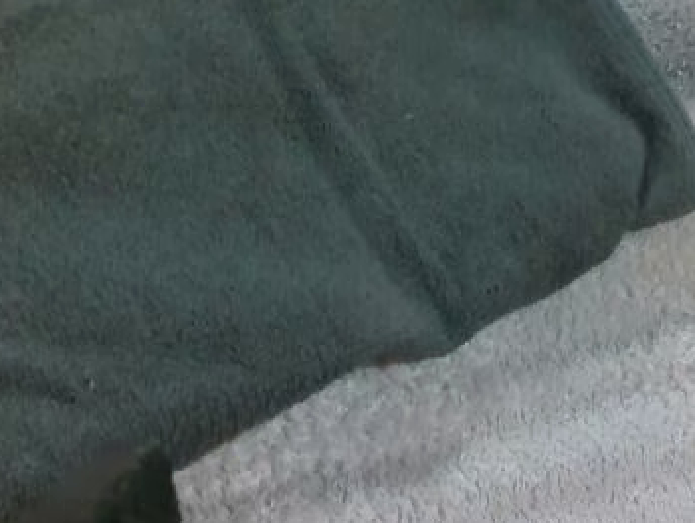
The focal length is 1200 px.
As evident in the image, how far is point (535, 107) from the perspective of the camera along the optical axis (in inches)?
17.04

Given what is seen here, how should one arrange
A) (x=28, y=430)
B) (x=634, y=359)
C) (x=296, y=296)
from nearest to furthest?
(x=28, y=430) < (x=296, y=296) < (x=634, y=359)

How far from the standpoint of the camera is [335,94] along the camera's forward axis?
1.270 ft

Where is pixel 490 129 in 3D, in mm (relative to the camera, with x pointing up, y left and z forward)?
(46, -49, 417)

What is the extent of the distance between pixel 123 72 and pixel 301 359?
9.6 cm

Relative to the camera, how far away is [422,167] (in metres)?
0.395

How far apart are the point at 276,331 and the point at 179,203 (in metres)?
0.045

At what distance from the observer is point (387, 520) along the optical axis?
1.120 feet

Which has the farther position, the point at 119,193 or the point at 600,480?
the point at 600,480

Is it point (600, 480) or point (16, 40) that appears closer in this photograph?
point (16, 40)

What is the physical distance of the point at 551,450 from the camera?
0.379m

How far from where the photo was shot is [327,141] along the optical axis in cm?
37.9

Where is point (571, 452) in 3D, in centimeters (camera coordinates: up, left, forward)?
(-6.1, -7.1, 38.3)

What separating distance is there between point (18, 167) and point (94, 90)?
0.033 meters

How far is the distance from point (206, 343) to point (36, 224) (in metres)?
0.053

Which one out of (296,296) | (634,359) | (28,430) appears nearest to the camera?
(28,430)

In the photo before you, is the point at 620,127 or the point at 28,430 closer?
the point at 28,430

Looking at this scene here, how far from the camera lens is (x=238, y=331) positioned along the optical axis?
338mm

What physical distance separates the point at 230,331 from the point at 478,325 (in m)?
0.086

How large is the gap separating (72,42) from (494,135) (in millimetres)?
147

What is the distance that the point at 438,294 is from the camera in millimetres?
379

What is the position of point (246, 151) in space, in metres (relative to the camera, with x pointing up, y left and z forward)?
(0.033, 0.030, 0.362)

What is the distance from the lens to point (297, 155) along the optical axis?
14.61 inches
